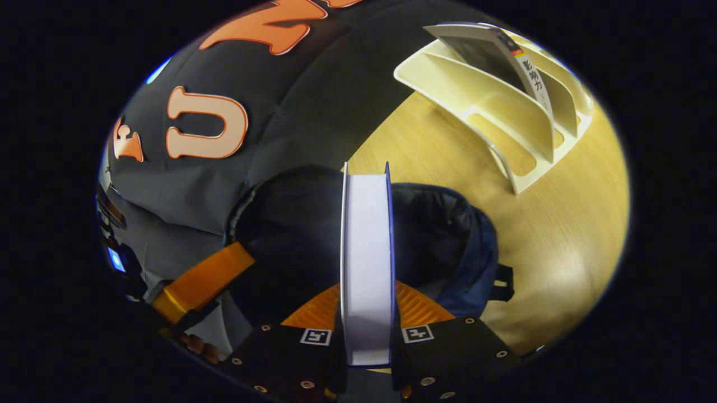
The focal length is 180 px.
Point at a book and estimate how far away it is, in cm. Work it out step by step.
Pixel: (367, 210)
Endpoints: (340, 265), (394, 265)
Span in the image = 394 - 340 = 54 px
Physical span ~ 3.6 cm
Distance = focal length * physical span / span in the image = 180 * 3.6 / 54 = 12.0 cm
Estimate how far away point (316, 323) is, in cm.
7.7
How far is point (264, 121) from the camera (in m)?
0.397
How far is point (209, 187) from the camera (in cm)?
50.5
